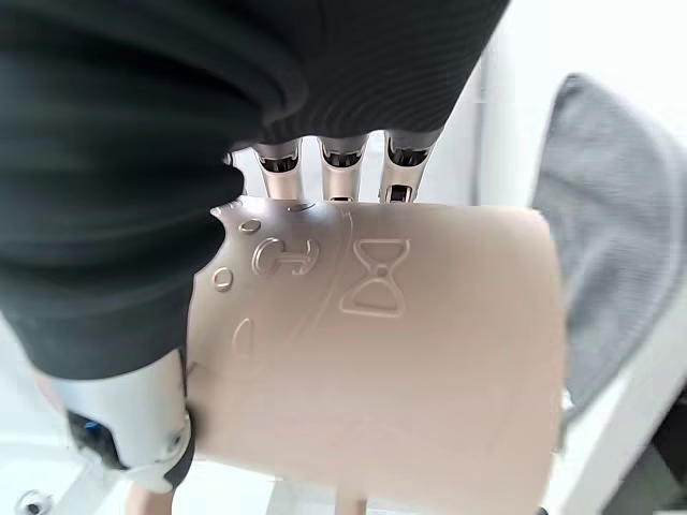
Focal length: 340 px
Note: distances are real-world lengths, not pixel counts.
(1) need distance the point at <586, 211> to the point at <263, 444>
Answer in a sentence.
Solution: The straight-line distance between the point at <586, 211> and the point at <263, 444> is 39 centimeters.
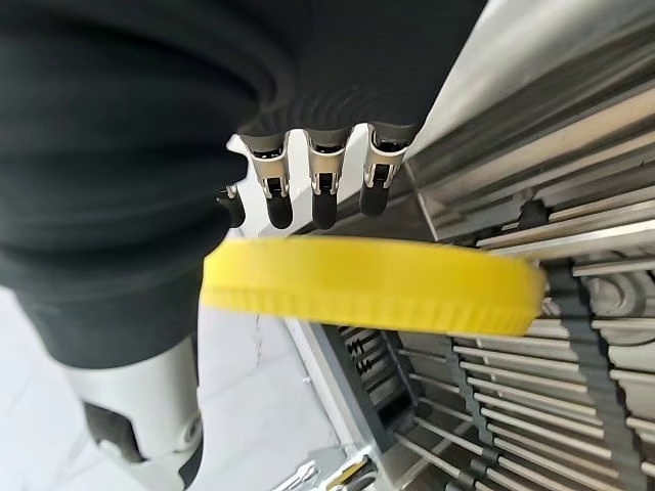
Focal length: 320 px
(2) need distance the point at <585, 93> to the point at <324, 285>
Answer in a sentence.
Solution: The straight-line distance between the point at <585, 93> and the point at <324, 285> is 14 centimeters.
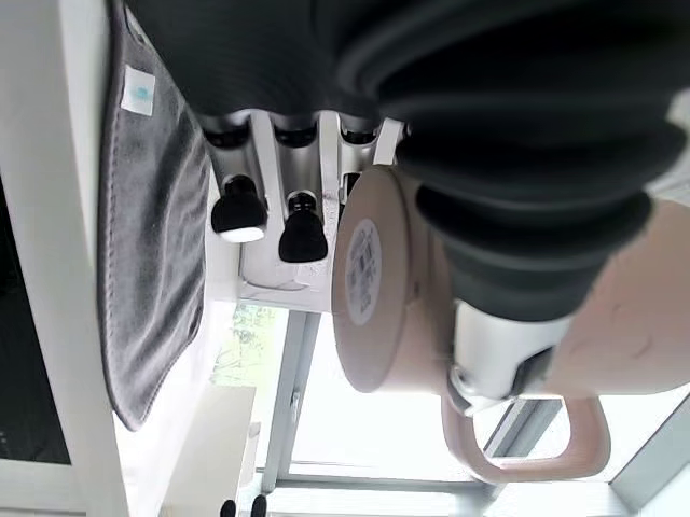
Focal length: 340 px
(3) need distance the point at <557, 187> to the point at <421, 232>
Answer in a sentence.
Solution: The straight-line distance between the point at <557, 187> and the point at <421, 232> is 4 centimeters.
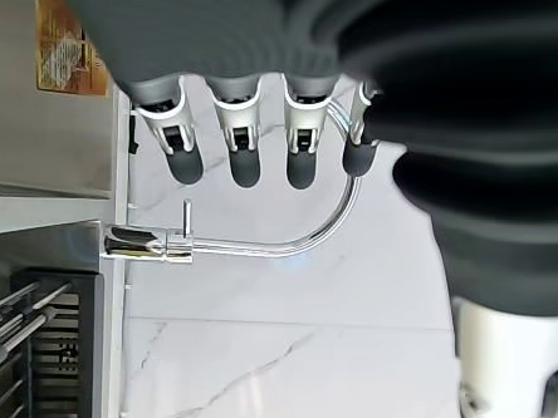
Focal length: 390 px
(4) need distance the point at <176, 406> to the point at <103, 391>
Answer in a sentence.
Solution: The straight-line distance between the point at <176, 406> and the point at <103, 391> is 16 centimeters.
